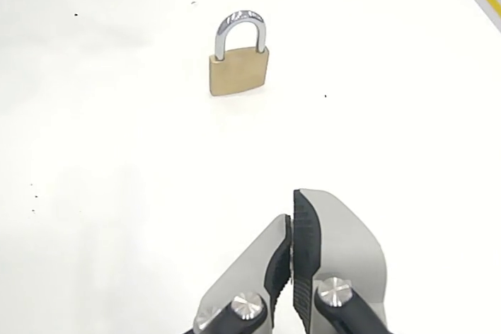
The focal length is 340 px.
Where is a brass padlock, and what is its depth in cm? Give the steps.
Position in the image: (235, 71)
Edge pixels: (239, 10), (239, 92)
Size in pixels = 92 - 10 = 82 px
Physical size ≈ 5.9 cm
Distance from the camera = focal length * physical size / size in pixels = 340 * 5.9 / 82 = 24.5 cm
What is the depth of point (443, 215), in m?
0.240
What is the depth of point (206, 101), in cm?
25.7
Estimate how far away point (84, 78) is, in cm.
25.2
